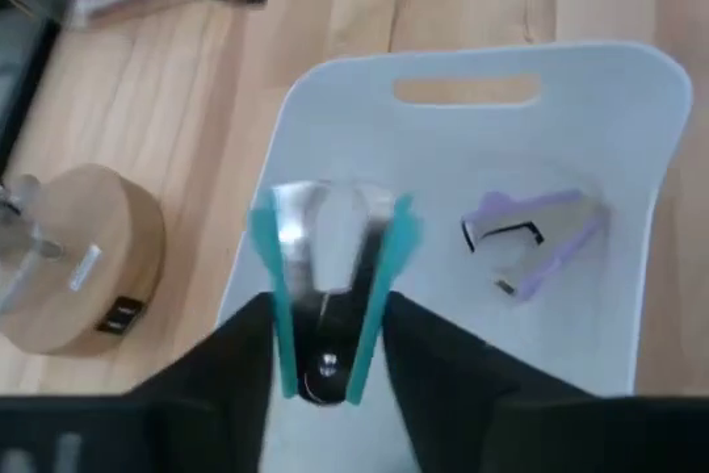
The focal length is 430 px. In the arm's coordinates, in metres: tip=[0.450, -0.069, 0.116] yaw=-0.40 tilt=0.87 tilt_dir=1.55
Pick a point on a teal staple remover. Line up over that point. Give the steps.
Teal staple remover: at (373, 315)
Where the gripper would land: (331, 314)
Error right in the picture ~ 0.013 m
Error up in the picture ~ -0.004 m
Picture right, in the arm's axes = (cos(yaw), sin(yaw)) = (cos(-0.40), sin(-0.40)) = (0.921, -0.389)
Picture up, in the arm's axes = (-sin(yaw), cos(yaw)) = (0.389, 0.921)
Move = error right * picture right + error up * picture up = 0.013 * (0.921, -0.389) + (-0.004) * (0.389, 0.921) = (0.010, -0.009) m
New position = tip + move = (0.450, -0.069) + (0.010, -0.009) = (0.460, -0.078) m
Distance to move = sqrt(0.010**2 + (-0.009)**2) = 0.013 m
Lined up before moving (within 0.02 m)? 0.013 < 0.02, so yes
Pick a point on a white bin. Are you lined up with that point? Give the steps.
White bin: at (657, 157)
Where the gripper would land: (331, 314)
Error right in the picture ~ 0.098 m
Error up in the picture ~ 0.056 m
Picture right, in the arm's axes = (cos(yaw), sin(yaw)) = (cos(-0.40), sin(-0.40)) = (0.921, -0.389)
Picture up, in the arm's axes = (-sin(yaw), cos(yaw)) = (0.389, 0.921)
Move = error right * picture right + error up * picture up = 0.098 * (0.921, -0.389) + 0.056 * (0.389, 0.921) = (0.112, 0.013) m
New position = tip + move = (0.450, -0.069) + (0.112, 0.013) = (0.562, -0.056) m
Distance to move = sqrt(0.112**2 + 0.013**2) = 0.113 m
Lined up (within 0.02 m)? 0.113 >= 0.02, so no
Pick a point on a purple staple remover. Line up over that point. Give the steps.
Purple staple remover: at (532, 237)
Where the gripper would land: (331, 314)
Error right in the picture ~ 0.063 m
Error up in the picture ~ 0.055 m
Picture right, in the arm's axes = (cos(yaw), sin(yaw)) = (cos(-0.40), sin(-0.40)) = (0.921, -0.389)
Picture up, in the arm's axes = (-sin(yaw), cos(yaw)) = (0.389, 0.921)
Move = error right * picture right + error up * picture up = 0.063 * (0.921, -0.389) + 0.055 * (0.389, 0.921) = (0.079, 0.026) m
New position = tip + move = (0.450, -0.069) + (0.079, 0.026) = (0.529, -0.043) m
Distance to move = sqrt(0.079**2 + 0.026**2) = 0.083 m
Lined up before moving (within 0.02 m)? 0.083 >= 0.02, so no
